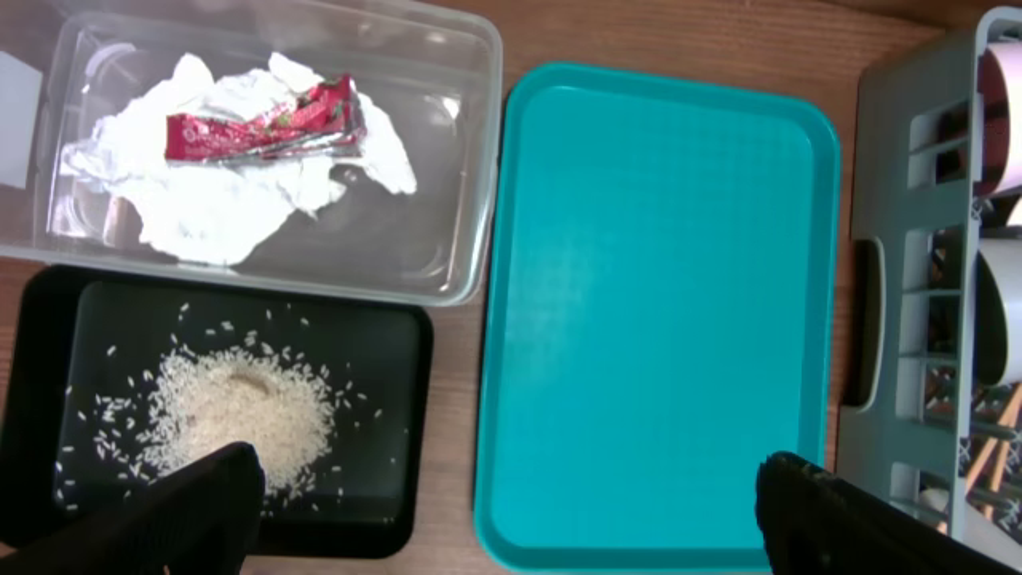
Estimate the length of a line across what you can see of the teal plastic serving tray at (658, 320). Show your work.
Actual size ≈ 30.1 cm
Opposite edges: (490, 313), (829, 336)
Apparent size = √((829 - 490)² + (336 - 313)²) = 340 px
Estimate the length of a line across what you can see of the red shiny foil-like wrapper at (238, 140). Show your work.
Actual size ≈ 13.3 cm
Opposite edges: (165, 157), (359, 112)
Apparent size = √((359 - 165)² + (157 - 112)²) = 199 px
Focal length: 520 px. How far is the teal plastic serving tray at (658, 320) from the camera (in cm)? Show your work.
Depth = focal length · actual size / apparent size = 520 · 30.1 / 340 = 46.0 cm
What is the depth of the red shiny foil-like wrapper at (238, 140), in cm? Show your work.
Depth = focal length · actual size / apparent size = 520 · 13.3 / 199 = 34.8 cm
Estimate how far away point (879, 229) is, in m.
0.45
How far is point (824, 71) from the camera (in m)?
0.48
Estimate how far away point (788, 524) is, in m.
0.09
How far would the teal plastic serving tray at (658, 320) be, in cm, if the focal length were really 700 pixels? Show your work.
Depth = focal length · actual size / apparent size = 700 · 30.1 / 340 = 62.0 cm
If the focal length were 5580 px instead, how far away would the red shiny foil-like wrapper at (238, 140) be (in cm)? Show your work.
Depth = focal length · actual size / apparent size = 5580 · 13.3 / 199 = 372.9 cm
